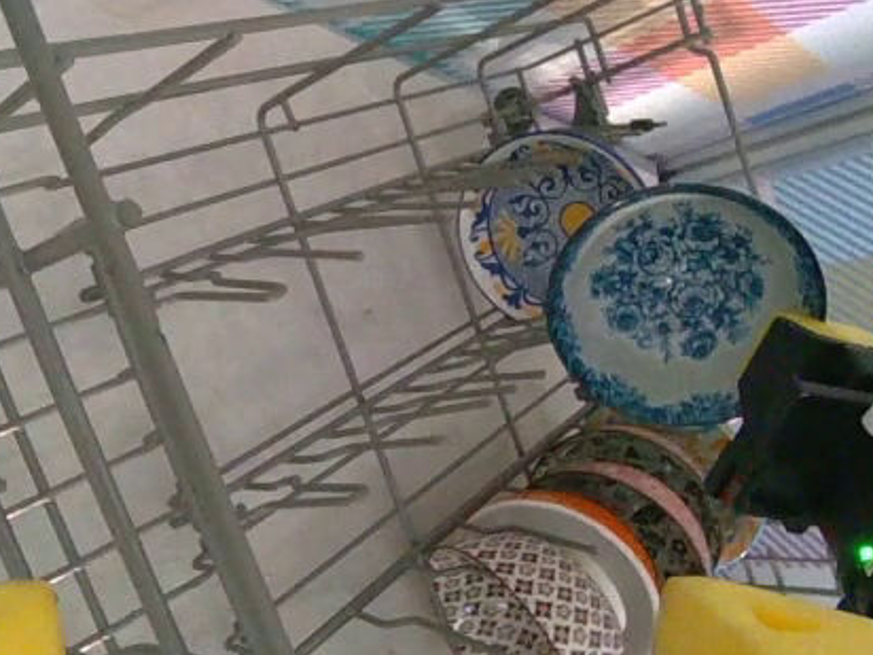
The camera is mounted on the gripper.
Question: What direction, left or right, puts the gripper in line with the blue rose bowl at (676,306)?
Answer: Right.

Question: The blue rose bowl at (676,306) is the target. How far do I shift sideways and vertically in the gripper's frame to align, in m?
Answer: 0.158 meters to the right / 0.103 meters down.

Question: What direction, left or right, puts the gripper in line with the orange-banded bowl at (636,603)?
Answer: Right.

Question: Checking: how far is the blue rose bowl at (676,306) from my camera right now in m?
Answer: Roughly 0.402 meters.

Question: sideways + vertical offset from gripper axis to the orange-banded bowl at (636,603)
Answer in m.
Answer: 0.143 meters to the right / 0.241 meters down.

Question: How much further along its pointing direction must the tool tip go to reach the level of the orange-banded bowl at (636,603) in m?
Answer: Roughly 0.238 meters.

